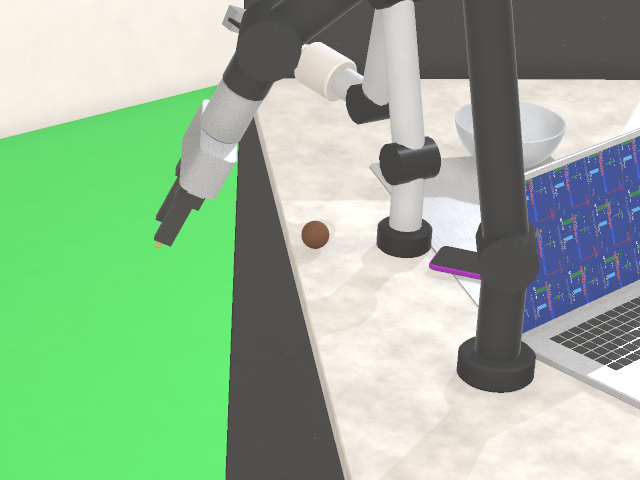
3D dist the spot at (236, 70) to the spot at (380, 233) ... 0.59 m
camera-to-spot at (330, 285) distance ... 3.03 m
Euclidean distance the ball at (315, 234) to the spot at (330, 285) ... 0.11 m
Euclidean the spot at (606, 188)–the spot at (431, 402) ... 0.44 m
